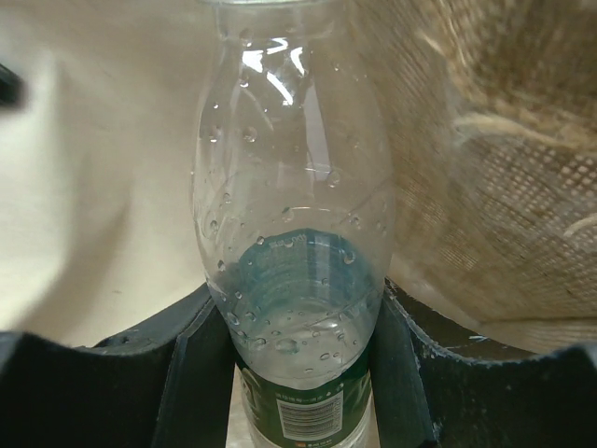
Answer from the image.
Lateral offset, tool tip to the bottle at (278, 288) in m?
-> Left by 0.006 m
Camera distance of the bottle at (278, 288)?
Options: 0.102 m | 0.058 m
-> 0.102 m
